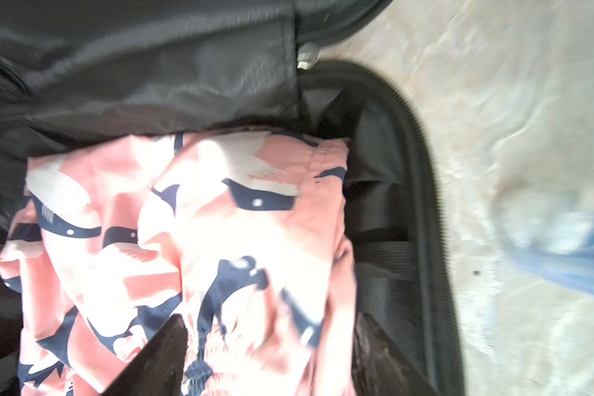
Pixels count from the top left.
What's the camera depth reading for the pink shark-print garment seen at column 195, row 226 in cm? Roughly is fine. Answer: Its depth is about 17 centimeters.
The gripper needs to line up with the pink shark-print garment seen at column 195, row 226; what side-to-side move does that take in cm? Roughly is fine. Answer: 4 centimeters to the left, approximately.
